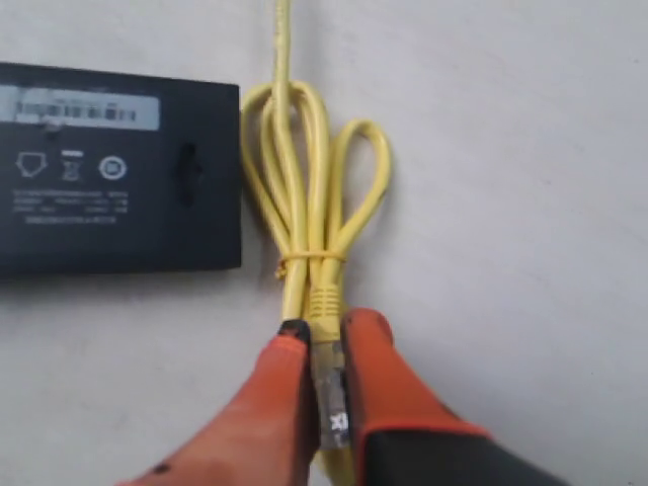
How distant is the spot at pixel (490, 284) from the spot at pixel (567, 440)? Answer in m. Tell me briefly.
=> I'd say 0.067 meters.
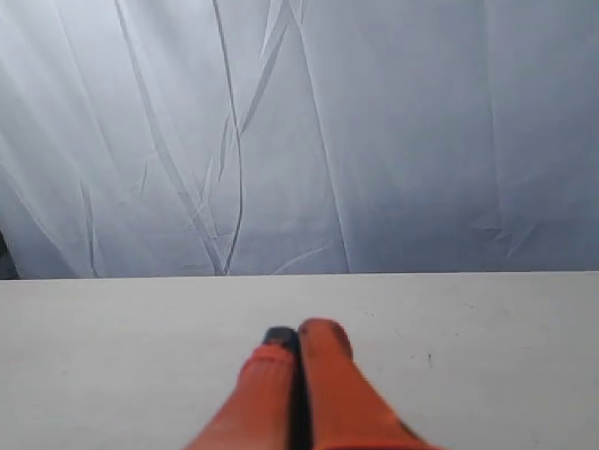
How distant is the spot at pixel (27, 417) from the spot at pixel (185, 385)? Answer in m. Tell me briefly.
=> I'd say 0.173 meters.
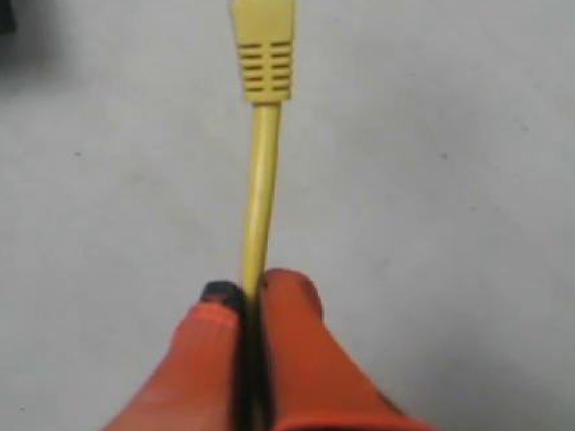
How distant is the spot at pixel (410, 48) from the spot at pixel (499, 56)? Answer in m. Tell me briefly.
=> I'd say 0.026 meters.
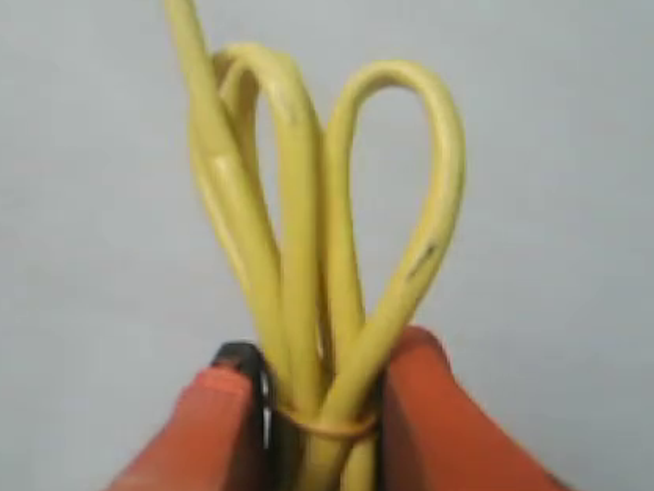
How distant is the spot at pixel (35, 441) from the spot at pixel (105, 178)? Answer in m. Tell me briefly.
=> I'd say 0.091 meters.
